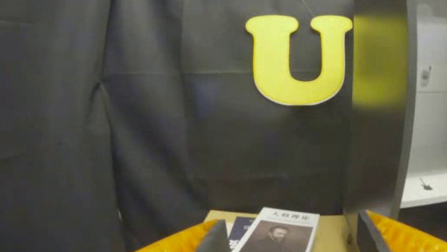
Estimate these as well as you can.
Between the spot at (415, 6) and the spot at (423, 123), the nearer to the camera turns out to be the spot at (415, 6).
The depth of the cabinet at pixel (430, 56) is fifty-five centimetres.
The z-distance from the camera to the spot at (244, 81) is eighty-seven centimetres.
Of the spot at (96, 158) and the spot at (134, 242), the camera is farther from the spot at (134, 242).
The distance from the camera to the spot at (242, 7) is eighty-four centimetres.
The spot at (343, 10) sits seventy-eight centimetres from the camera.
